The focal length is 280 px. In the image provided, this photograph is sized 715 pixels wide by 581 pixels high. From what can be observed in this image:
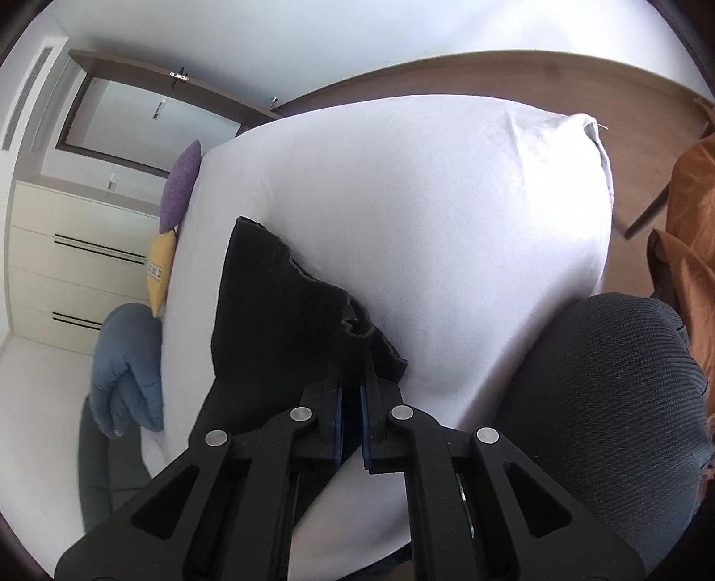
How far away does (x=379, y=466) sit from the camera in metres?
0.066

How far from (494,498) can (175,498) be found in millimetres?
76

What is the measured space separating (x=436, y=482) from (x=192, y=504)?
0.054 metres

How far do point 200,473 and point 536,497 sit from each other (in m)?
0.082

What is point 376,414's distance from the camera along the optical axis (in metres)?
0.079

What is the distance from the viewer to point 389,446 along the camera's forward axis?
0.068 meters

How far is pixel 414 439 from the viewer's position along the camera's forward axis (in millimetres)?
64

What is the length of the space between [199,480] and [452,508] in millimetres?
57

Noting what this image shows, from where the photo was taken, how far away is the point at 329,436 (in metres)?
0.071

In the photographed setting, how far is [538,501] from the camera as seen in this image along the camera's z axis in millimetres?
43

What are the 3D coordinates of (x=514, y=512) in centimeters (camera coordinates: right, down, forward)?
(3.4, 4.6, 3.9)

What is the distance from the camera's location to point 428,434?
0.066 metres

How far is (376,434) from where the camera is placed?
2.83 inches

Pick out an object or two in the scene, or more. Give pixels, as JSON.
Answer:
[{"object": "white bed", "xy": [447, 215]}, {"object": "jeans", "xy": [286, 331]}, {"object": "yellow cushion", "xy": [159, 270]}, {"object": "dark mesh chair", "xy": [616, 402]}]

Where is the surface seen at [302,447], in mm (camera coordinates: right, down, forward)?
(-15, 40, 67)
